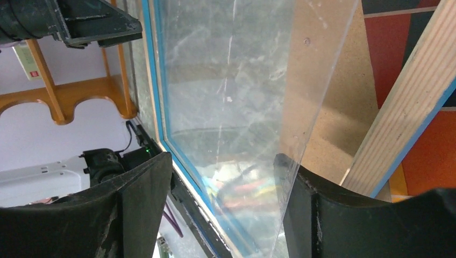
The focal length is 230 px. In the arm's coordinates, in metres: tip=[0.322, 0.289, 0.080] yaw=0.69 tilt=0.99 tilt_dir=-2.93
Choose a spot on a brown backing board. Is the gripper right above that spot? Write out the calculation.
Brown backing board: at (330, 93)
Where the gripper would land: (291, 129)
Offset right in the image ≈ 0.028 m
Offset up in the image ≈ 0.037 m
Image right, in the arm's axes = (cos(yaw), sin(yaw)) = (cos(0.69), sin(0.69)) = (0.771, 0.637)
Image up, in the arm's axes = (-sin(yaw), cos(yaw)) = (-0.637, 0.771)
Move = offset right × image right + offset up × image up = 0.028 × (0.771, 0.637) + 0.037 × (-0.637, 0.771) = (-0.002, 0.046) m
Goal = tip + move = (0.322, 0.289) + (-0.002, 0.046) = (0.320, 0.335) m
Distance to move = √((-0.002)² + 0.046²) = 0.046 m
Lined up (within 0.02 m)? 0.046 ≥ 0.02, so no
